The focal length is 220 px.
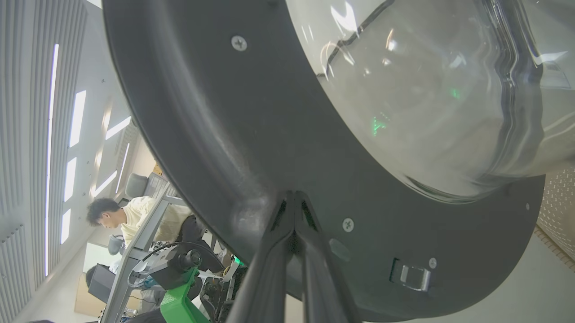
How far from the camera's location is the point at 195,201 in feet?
0.343

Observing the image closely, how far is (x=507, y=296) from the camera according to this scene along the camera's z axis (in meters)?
0.383

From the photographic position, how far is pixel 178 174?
0.341 ft

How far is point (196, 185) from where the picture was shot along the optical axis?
107 millimetres
